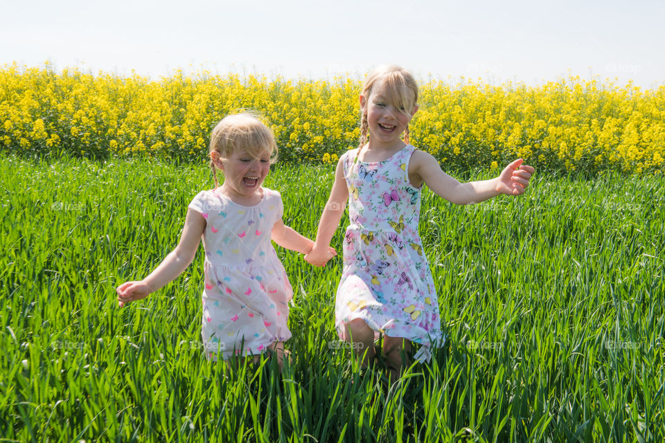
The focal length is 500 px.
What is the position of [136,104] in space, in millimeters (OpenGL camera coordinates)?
(-2926, 1756, -7414)

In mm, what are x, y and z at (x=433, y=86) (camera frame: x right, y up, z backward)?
(1722, 2301, -8469)

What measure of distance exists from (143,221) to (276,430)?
198cm

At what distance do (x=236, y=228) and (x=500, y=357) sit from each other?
106cm

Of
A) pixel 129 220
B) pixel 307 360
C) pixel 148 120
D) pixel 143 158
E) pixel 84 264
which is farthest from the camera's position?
pixel 148 120

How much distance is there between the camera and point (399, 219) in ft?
6.50

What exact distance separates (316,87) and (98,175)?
4.78 meters

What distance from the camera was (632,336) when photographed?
1.92 meters

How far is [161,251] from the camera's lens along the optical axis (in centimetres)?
285

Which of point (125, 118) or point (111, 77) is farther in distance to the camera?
point (111, 77)

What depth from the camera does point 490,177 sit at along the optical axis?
4875mm

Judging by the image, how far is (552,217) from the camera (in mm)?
3619

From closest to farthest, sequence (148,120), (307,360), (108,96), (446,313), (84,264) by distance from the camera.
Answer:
(307,360) → (446,313) → (84,264) → (148,120) → (108,96)

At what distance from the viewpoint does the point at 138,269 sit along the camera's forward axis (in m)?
2.54

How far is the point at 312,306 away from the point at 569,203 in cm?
269

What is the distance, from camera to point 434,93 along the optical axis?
8.12 meters

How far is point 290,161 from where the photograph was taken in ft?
19.8

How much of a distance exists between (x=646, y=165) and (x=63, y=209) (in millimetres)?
6186

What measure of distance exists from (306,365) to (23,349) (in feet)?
3.38

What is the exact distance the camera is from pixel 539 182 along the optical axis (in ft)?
14.8

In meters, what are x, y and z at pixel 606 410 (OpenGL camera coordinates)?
(0.83, -0.57, -1.50)

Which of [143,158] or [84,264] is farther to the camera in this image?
[143,158]

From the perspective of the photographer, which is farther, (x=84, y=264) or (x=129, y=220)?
(x=129, y=220)
